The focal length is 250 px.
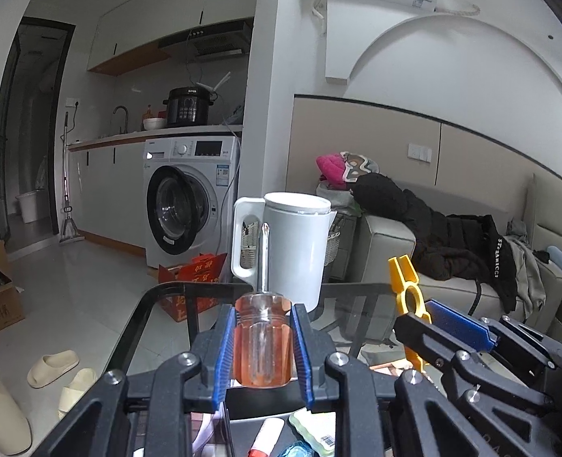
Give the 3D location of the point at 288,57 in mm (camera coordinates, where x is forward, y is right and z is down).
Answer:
(1242, 61, -1028)

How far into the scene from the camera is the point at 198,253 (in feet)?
4.287

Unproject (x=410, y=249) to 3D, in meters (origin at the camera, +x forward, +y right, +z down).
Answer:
(0.848, 0.492, 0.072)

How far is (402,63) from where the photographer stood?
1.314 metres

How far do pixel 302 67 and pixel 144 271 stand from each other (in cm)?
174.9

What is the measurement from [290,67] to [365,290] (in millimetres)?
1372

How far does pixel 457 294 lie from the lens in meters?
0.836

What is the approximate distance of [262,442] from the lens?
18.9cm

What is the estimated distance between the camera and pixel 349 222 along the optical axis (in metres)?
1.270

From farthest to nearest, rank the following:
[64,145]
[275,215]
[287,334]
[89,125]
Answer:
[89,125] > [64,145] > [275,215] > [287,334]

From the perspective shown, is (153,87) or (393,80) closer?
(393,80)

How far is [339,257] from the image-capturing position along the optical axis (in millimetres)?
1318

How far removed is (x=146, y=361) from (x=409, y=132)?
1.751m

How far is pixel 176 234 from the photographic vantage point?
1266mm

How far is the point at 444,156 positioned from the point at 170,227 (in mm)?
1788

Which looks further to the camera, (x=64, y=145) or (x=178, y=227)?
(x=64, y=145)

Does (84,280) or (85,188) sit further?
(85,188)

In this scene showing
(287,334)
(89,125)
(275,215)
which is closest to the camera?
(287,334)

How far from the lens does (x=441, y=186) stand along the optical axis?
1418mm

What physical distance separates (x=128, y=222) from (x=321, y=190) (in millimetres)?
1333

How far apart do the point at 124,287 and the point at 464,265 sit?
1774 millimetres

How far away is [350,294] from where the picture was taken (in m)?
0.582

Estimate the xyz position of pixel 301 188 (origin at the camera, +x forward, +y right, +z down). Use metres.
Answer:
(1.674, 0.137, -0.268)
